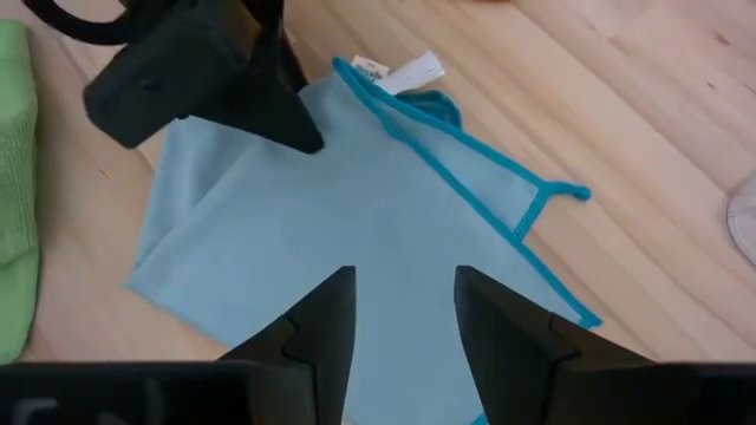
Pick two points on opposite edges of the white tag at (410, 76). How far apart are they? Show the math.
Physical span ~ 4.0 cm
Opposite edges: (386, 91), (438, 61)
Apparent span = sqrt((438 - 386)**2 + (91 - 61)**2) = 60 px
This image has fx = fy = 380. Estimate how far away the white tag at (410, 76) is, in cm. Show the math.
Distance from the camera = focal length * physical span / apparent span = 380 * 4.0 / 60 = 25.3 cm
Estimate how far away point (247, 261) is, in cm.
24.6
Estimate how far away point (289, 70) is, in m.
0.227
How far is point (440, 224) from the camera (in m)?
0.234
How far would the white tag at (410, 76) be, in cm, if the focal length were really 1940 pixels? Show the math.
Distance from the camera = focal length * physical span / apparent span = 1940 * 4.0 / 60 = 129.3 cm
